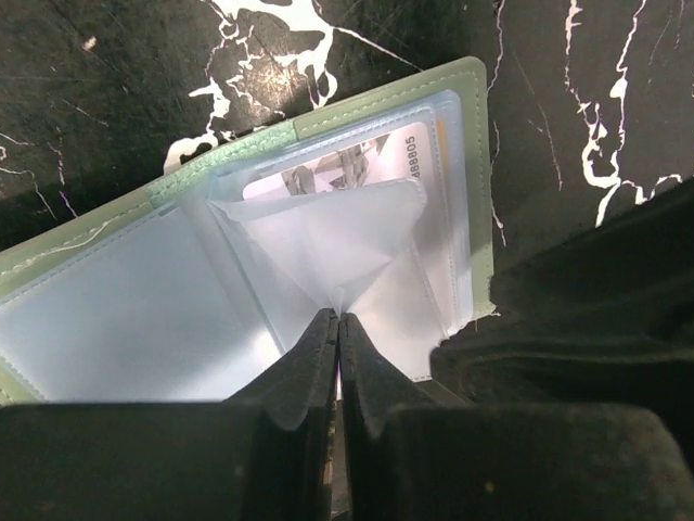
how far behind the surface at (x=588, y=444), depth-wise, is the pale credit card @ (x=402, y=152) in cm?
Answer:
by 11.2 cm
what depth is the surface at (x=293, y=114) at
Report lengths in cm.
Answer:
That's 13.0 cm.
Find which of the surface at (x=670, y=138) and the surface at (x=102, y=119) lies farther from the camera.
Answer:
It's the surface at (x=670, y=138).
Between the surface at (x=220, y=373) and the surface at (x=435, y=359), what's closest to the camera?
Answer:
The surface at (x=435, y=359) is closer.
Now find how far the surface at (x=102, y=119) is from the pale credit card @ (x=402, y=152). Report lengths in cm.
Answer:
I'd say 8.2 cm.
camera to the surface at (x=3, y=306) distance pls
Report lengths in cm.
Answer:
About 12.6 cm.
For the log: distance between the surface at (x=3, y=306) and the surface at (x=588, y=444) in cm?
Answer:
About 14.5 cm.
